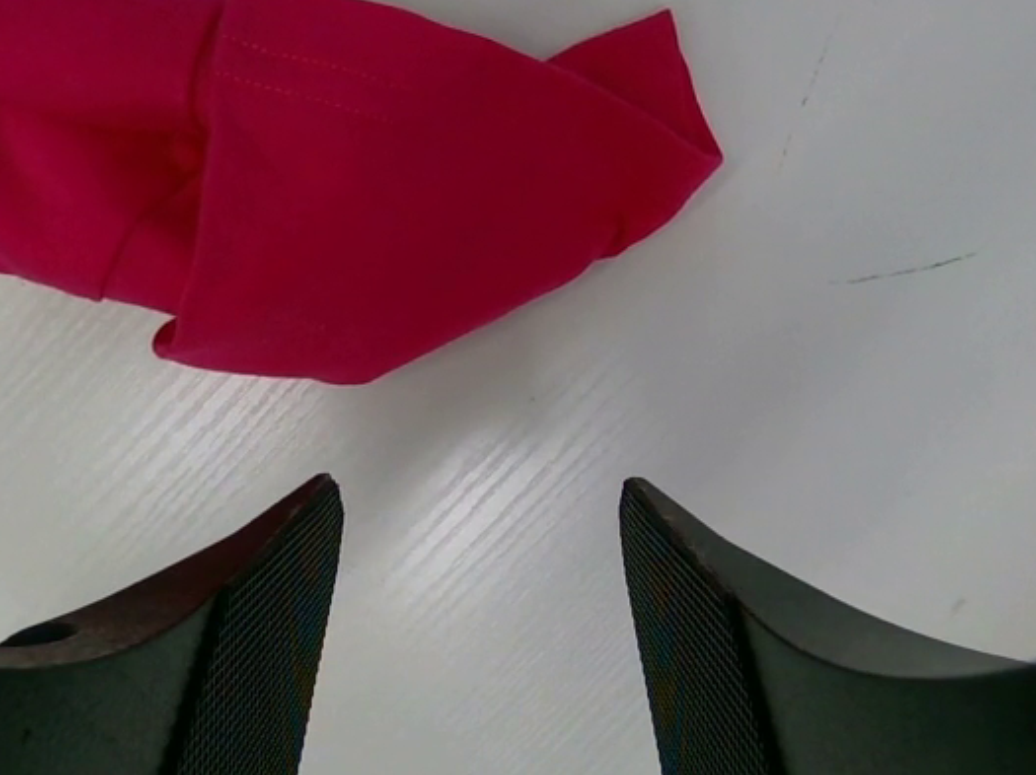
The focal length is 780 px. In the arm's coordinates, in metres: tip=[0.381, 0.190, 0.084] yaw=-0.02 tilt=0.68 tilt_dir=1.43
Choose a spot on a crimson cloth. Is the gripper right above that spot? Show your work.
Crimson cloth: pixel (107, 113)
Where the gripper would land: (456, 415)
Error right in the picture ≈ -0.071 m
Error up in the picture ≈ 0.073 m
Picture right, in the arm's axes = (cos(yaw), sin(yaw)) = (cos(-0.02), sin(-0.02)) = (1.000, -0.020)
Picture up, in the arm's axes = (-sin(yaw), cos(yaw)) = (0.020, 1.000)
Move = error right · picture right + error up · picture up = -0.071 · (1.000, -0.020) + 0.073 · (0.020, 1.000) = (-0.070, 0.074) m
Target = tip + move = (0.381, 0.190) + (-0.070, 0.074) = (0.311, 0.264) m
Length of the move = √((-0.070)² + 0.074²) = 0.102 m
Lined up (within 0.02 m)? 0.102 ≥ 0.02, so no
